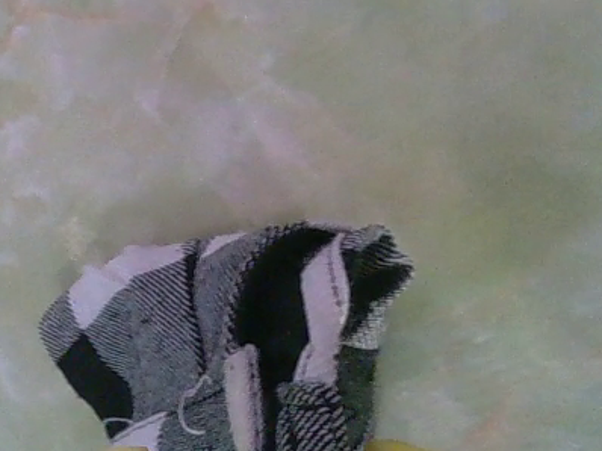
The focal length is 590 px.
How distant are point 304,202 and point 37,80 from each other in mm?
79

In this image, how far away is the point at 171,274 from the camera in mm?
128

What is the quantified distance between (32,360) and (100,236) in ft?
0.172

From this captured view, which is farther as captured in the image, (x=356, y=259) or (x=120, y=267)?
(x=120, y=267)

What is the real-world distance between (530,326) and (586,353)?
0.038 ft

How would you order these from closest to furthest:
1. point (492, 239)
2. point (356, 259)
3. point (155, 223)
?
point (356, 259) < point (492, 239) < point (155, 223)

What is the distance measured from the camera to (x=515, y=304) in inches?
4.94

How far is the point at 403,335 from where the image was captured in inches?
5.30

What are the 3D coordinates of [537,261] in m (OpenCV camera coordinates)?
(0.047, 0.007, 0.122)

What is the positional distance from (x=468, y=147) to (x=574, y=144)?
0.062 ft

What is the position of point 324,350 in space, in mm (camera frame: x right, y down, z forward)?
(3, 19, 88)

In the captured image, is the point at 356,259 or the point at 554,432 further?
the point at 554,432

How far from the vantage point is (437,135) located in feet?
0.402

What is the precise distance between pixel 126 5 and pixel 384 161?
0.233 ft

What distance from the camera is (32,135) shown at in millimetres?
155

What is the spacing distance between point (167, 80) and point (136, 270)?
45 mm

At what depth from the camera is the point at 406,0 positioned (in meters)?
0.118

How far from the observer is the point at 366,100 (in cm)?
12.5

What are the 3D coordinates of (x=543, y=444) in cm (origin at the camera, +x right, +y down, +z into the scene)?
(5.2, 4.7, 13.1)

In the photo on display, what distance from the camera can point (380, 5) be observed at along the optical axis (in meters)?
0.120

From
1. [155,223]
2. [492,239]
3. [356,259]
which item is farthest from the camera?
[155,223]

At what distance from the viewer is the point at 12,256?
167 millimetres
